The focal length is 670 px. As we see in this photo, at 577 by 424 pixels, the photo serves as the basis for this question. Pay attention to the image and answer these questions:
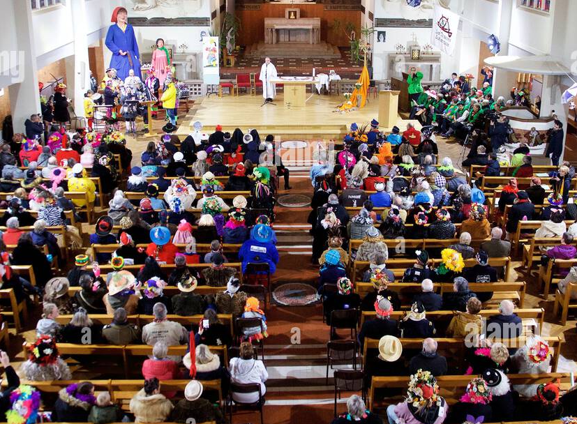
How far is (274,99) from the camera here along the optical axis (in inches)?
891

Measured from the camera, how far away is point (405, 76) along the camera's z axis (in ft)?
74.4

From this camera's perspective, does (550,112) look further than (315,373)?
Yes

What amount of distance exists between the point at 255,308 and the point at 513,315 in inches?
118

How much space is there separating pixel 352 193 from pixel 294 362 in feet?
13.1

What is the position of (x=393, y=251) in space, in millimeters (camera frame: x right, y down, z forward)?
(1661, 618, 10526)

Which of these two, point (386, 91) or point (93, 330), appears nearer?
point (93, 330)

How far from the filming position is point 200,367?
7.01 m

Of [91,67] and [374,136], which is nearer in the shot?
[374,136]

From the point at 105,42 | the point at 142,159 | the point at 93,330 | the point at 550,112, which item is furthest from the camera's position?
the point at 105,42

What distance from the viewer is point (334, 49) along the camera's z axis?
28241 millimetres

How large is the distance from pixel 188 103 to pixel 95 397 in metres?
17.1

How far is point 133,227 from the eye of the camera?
1046 centimetres

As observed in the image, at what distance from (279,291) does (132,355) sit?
300cm

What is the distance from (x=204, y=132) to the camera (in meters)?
19.3

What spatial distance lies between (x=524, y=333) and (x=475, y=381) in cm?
221

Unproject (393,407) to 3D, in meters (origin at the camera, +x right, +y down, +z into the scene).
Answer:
(1.06, 1.96, 6.76)

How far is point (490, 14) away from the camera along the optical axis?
21.8 meters

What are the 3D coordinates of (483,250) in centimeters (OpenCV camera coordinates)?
(282, 56, 966)

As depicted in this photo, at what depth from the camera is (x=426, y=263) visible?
9338 millimetres

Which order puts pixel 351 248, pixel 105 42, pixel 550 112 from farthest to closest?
1. pixel 105 42
2. pixel 550 112
3. pixel 351 248

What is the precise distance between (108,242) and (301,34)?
20.0m

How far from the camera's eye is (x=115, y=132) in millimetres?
16445
